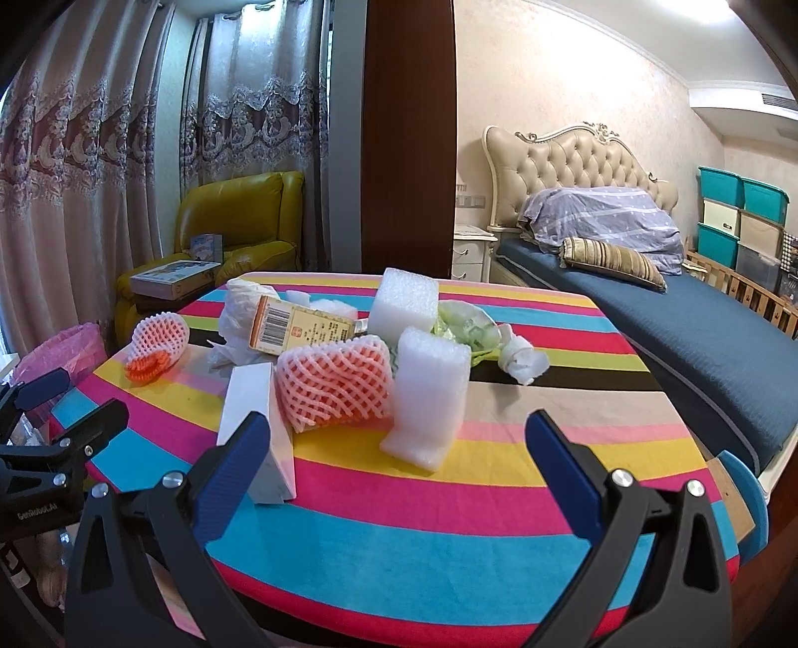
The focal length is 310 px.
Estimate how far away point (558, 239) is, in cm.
150.9
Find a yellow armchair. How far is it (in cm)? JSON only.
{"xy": [256, 212], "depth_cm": 146.0}
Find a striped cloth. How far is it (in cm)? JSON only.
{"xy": [386, 552], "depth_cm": 15.8}
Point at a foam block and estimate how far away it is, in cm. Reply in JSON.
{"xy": [405, 300], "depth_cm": 30.0}
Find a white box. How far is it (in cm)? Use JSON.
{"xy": [250, 390], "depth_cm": 20.5}
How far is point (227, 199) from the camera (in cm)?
142.0
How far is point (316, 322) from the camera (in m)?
0.286
